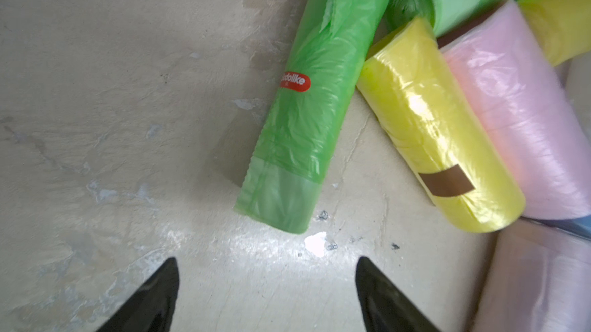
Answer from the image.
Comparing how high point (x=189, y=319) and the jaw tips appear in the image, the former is lower.
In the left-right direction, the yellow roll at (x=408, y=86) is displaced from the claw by 2.9 in to the right.
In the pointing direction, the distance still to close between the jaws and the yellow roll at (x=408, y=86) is 2.2 in.
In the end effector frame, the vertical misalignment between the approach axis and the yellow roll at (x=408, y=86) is 2.2 in up.
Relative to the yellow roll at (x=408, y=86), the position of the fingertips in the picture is lower.
